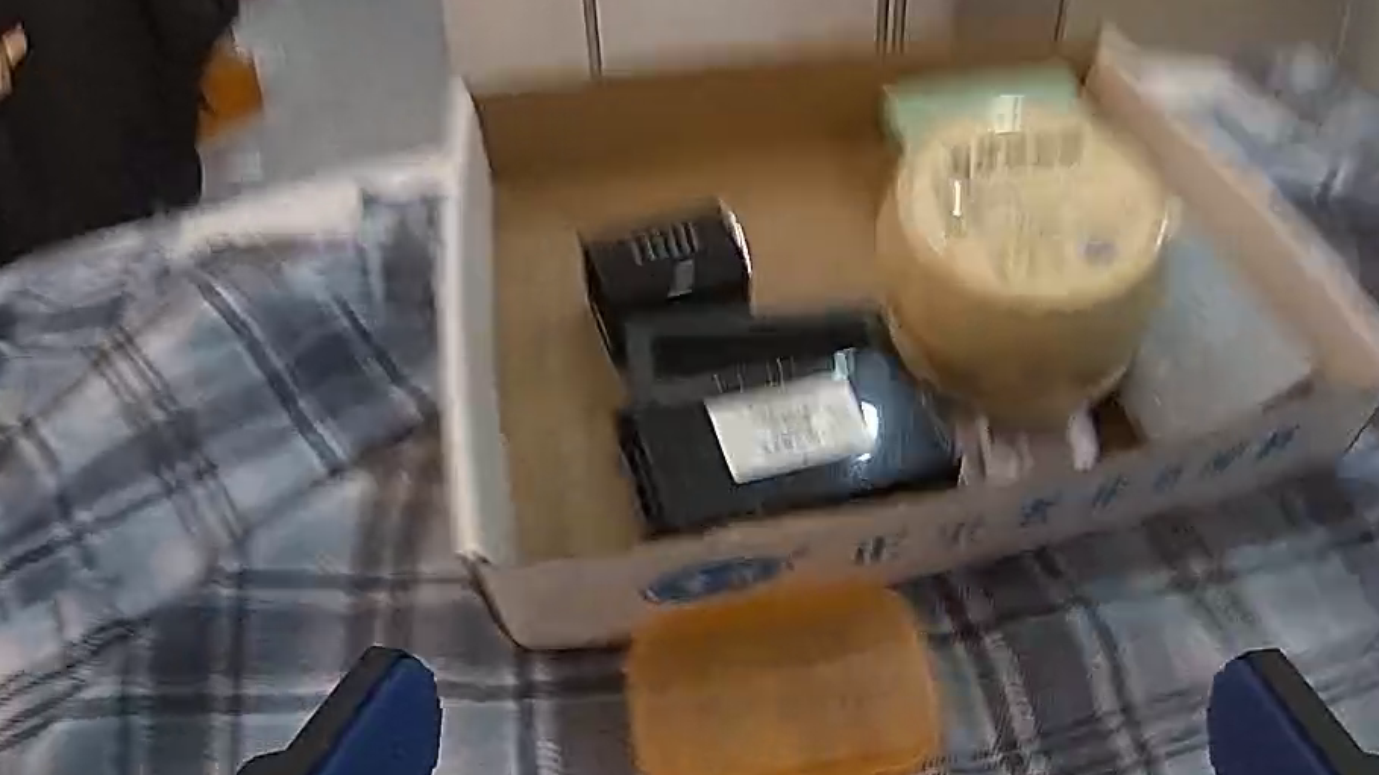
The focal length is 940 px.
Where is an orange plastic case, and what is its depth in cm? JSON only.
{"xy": [777, 701], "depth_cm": 17.6}
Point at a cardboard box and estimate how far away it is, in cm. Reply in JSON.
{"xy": [584, 592], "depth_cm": 17.7}
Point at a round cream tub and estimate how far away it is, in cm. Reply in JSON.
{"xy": [1032, 273], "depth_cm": 19.9}
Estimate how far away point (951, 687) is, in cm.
19.6
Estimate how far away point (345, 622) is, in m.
0.197
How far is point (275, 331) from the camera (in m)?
0.239
